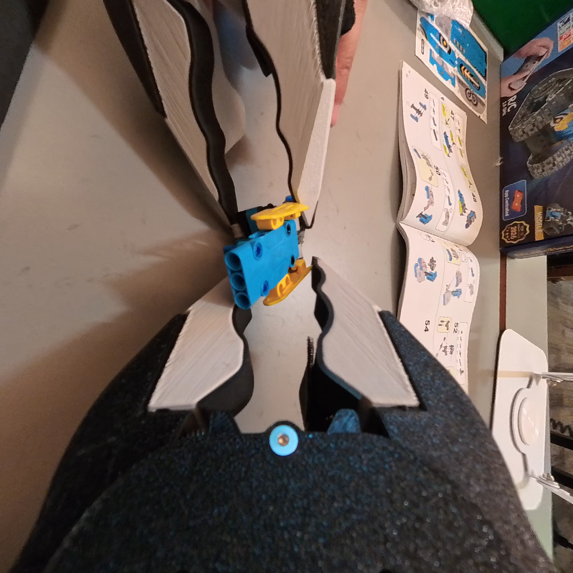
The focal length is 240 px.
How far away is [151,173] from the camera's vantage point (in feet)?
0.463

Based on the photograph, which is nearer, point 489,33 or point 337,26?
point 337,26

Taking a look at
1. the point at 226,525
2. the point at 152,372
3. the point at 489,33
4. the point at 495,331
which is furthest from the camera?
the point at 489,33

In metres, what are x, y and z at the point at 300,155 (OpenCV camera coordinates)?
(0.006, -0.060, 0.109)

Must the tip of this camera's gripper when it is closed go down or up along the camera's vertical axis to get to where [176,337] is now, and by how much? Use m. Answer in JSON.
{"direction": "down", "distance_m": 0.032}

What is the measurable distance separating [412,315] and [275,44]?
9.02 inches

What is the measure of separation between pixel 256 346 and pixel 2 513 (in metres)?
0.132

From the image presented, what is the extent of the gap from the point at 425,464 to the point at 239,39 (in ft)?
0.839

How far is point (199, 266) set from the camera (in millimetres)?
150

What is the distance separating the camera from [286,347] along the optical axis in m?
0.176

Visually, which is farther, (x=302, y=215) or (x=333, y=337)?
(x=302, y=215)

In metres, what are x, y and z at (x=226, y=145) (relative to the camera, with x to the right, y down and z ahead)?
(-0.036, -0.085, 0.146)

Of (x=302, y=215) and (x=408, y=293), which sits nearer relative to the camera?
(x=302, y=215)

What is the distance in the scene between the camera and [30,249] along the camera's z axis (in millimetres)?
114

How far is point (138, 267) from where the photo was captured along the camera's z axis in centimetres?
13.4

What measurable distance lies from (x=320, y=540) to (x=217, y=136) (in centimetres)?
15.3

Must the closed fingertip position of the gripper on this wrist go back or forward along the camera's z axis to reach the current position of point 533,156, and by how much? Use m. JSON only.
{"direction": "forward", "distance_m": 0.177}

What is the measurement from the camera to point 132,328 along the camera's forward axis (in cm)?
13.1

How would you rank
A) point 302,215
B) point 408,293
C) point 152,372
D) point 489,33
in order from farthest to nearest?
point 489,33 → point 408,293 → point 302,215 → point 152,372

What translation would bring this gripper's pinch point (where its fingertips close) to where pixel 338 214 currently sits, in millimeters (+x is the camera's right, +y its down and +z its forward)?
(46, -47, 56)

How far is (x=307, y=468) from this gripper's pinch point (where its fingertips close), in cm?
11.7

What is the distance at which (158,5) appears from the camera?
9.5 cm

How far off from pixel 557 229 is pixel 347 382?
40.2 cm

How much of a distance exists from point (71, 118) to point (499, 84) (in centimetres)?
57.3

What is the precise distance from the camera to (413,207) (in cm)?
23.4

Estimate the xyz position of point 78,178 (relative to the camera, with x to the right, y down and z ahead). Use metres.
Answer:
(-0.108, -0.056, 0.125)

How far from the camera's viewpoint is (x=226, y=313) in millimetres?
92
